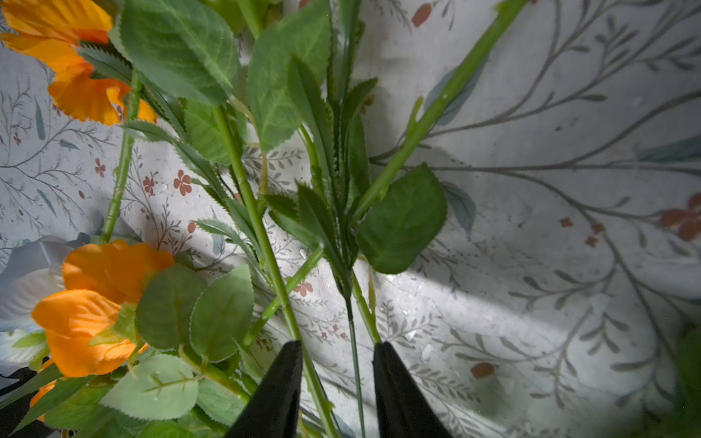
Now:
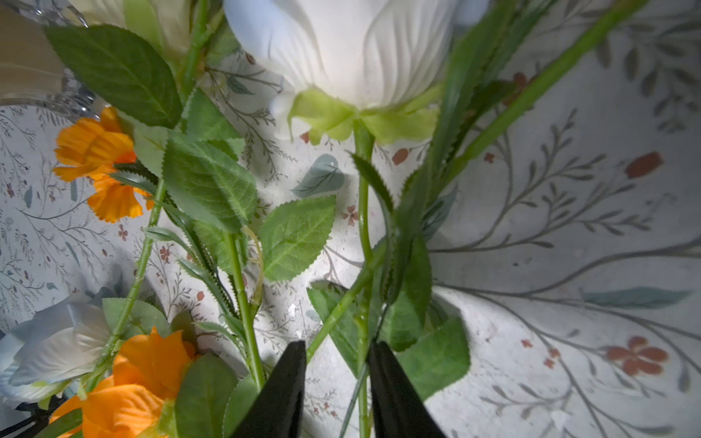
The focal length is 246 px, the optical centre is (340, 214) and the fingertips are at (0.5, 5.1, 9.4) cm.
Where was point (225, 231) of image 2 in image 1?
[210, 107]
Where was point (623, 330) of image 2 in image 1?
[683, 188]
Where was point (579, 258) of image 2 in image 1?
[637, 108]
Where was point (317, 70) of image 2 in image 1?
out of view
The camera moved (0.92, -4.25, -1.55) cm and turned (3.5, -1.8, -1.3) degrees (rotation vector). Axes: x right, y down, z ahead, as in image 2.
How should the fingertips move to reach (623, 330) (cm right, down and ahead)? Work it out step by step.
In image 1: (683, 188)
Lens distortion: small
With the camera's turn undone = (683, 188) rotated by (-3.5, 1.8, 1.3) degrees = (706, 210)
Parallax in y = 210 - 330 = -120 px
Pixels from centre = 210 - 214 = -4 px
Depth = (focal length * move down - pixels from centre * move ahead) / parallax = (246 * (-4.25) - (-4) * (-1.55)) / (-120) = (-1045.5 - 6.2) / (-120) = -1051.7 / (-120) = 8.8 cm
Right of the camera: about 10.2 cm
Down from the camera: about 3.9 cm
From the fingertips = (right, down, depth) - fingertips = (10.2, 3.9, 8.8) - (0.5, 5.1, 9.4) = (9.7, -1.2, -0.6) cm
Between the fingers? no
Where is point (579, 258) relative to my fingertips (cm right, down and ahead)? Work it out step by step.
In image 1: (637, 108)
Lens distortion: small
With the camera's turn undone = (637, 108) rotated by (-3.5, 1.8, 1.3) degrees = (651, 128)
Parallax in y = 128 - 258 = -130 px
Pixels from centre = 128 - 214 = -86 px
Depth = (focal length * move down - pixels from centre * move ahead) / parallax = (246 * (-4.25) - (-86) * (-1.55)) / (-130) = (-1045.5 - 133.3) / (-130) = -1178.8 / (-130) = 9.1 cm
Right of the camera = (x - centre x) * depth / focal length = (579 - 340) * 9.1 / 246 = 8.8 cm
Down from the camera = (y - centre y) * depth / focal length = (258 - 214) * 9.1 / 246 = 1.6 cm
From the fingertips = (right, down, depth) - fingertips = (8.8, 1.6, 9.1) - (0.5, 5.1, 9.4) = (8.3, -3.5, -0.3) cm
Between the fingers? no
